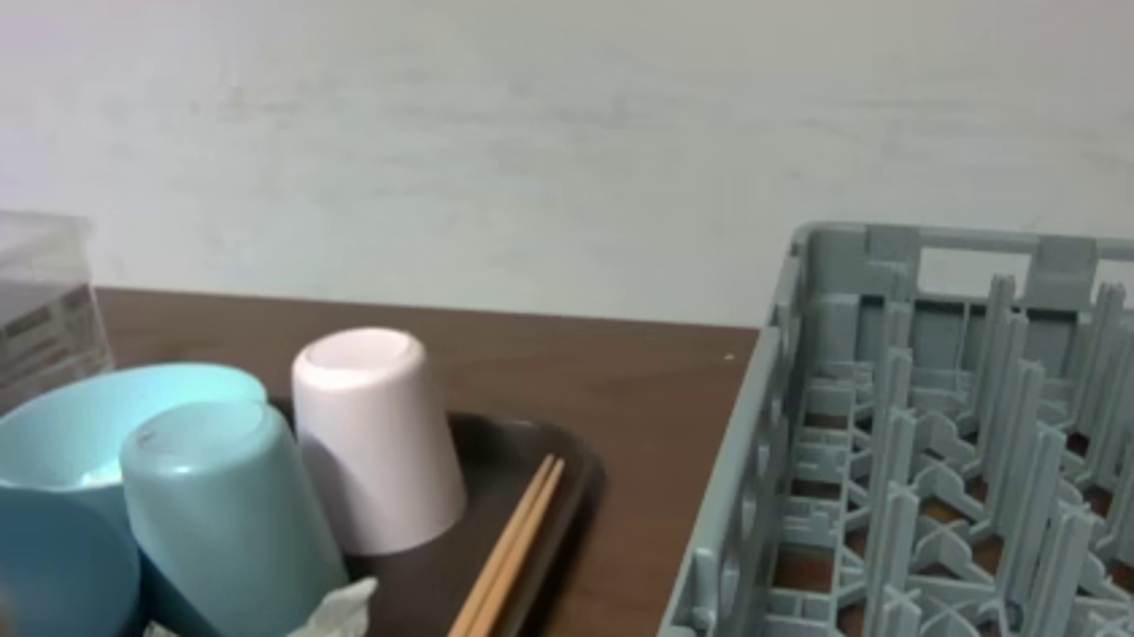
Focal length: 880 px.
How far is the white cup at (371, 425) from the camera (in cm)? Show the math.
Real size ≈ 9.8 cm
Opposite edges: (345, 333), (407, 548)
Size in pixels = sqrt((407 - 345)^2 + (548 - 333)^2) = 224 px
Depth = focal length * real size / size in pixels = 880 * 9.8 / 224 = 38.5 cm
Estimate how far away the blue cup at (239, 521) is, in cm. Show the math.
Real size ≈ 6.0 cm
Opposite edges: (149, 558), (312, 493)
Size in pixels = sqrt((312 - 149)^2 + (558 - 493)^2) = 175 px
Depth = focal length * real size / size in pixels = 880 * 6.0 / 175 = 30.2 cm
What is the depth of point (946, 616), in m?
0.326
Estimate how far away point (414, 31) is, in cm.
56.0
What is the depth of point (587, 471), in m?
0.448
